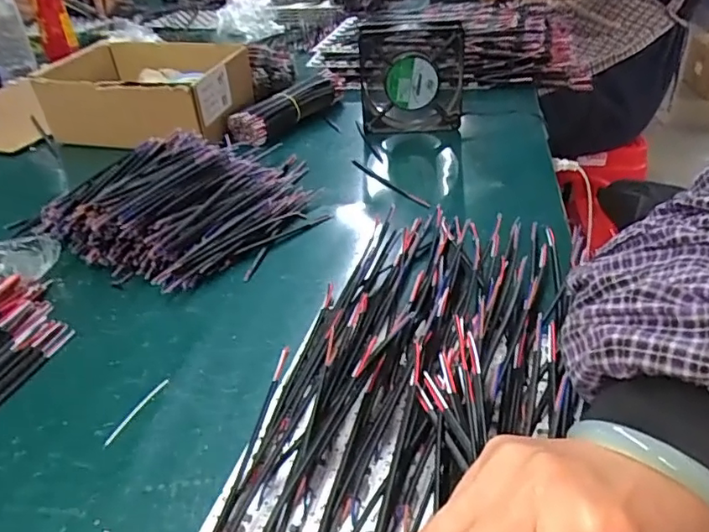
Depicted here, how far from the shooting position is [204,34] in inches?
57.95

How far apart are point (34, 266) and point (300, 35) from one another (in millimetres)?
985

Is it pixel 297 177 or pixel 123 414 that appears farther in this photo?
pixel 297 177

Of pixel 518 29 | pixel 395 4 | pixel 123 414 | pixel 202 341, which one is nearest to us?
pixel 123 414

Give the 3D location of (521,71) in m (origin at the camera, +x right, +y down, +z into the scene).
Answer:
(0.235, -0.273, 0.793)

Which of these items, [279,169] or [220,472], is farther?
[279,169]

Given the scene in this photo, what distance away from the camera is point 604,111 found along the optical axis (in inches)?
46.08

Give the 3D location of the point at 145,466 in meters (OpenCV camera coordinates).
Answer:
(-0.116, 0.112, 0.317)

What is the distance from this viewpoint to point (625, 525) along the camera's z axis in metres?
0.18

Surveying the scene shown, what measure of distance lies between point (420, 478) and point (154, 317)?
24.3 cm

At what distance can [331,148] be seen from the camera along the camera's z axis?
2.264ft

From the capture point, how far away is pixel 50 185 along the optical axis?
0.70 meters

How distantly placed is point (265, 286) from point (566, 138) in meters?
0.93

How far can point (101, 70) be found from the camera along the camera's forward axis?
813 millimetres

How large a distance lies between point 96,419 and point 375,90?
2.132 feet

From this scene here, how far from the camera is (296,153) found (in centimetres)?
66.5

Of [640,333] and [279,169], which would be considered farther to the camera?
[279,169]

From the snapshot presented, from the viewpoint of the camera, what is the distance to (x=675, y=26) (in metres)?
1.13

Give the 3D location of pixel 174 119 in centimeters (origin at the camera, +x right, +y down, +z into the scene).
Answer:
(-21.9, -17.9, 69.3)

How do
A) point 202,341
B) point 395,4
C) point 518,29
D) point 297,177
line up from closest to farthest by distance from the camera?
1. point 202,341
2. point 297,177
3. point 518,29
4. point 395,4

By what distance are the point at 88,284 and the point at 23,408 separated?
5.34 inches

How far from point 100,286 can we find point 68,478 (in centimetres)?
19.4

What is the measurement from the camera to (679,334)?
24.9 centimetres
